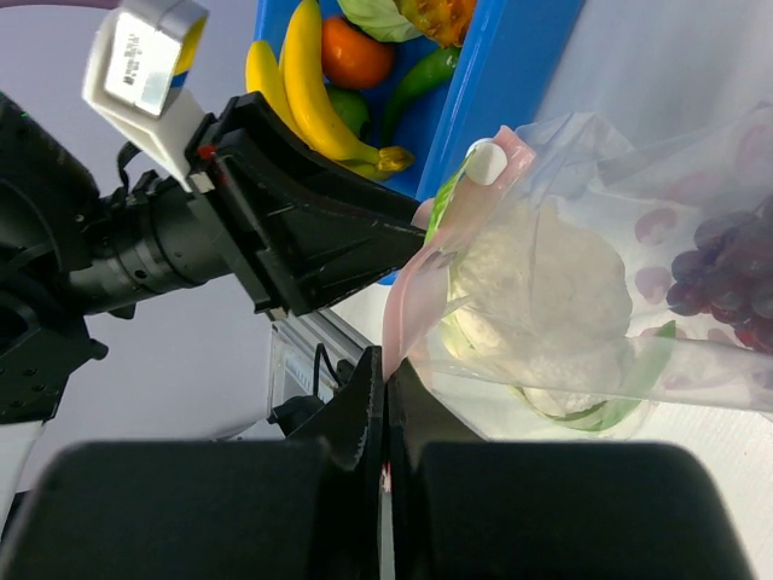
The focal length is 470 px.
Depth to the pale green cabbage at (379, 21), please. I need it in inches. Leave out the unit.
16.6
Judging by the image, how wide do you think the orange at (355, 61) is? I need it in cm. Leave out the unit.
7.0
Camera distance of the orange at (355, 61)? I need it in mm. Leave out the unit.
461
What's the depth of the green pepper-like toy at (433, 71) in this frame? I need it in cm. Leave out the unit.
43.5
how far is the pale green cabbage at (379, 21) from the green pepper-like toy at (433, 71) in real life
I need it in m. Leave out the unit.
0.064
